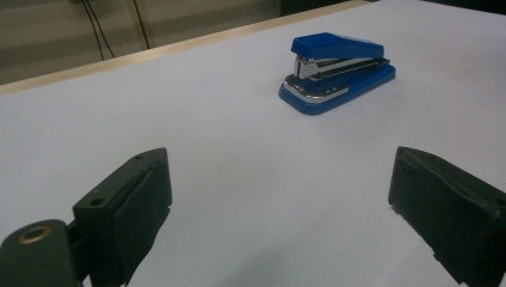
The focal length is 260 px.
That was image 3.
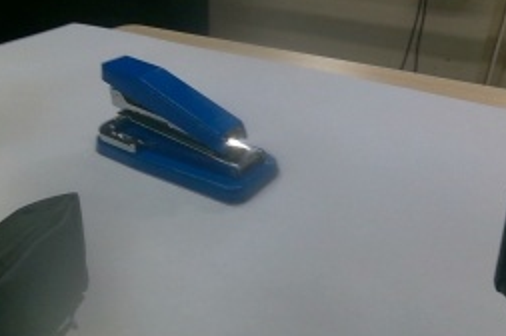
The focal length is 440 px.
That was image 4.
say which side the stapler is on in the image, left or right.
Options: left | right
left
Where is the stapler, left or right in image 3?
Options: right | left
right
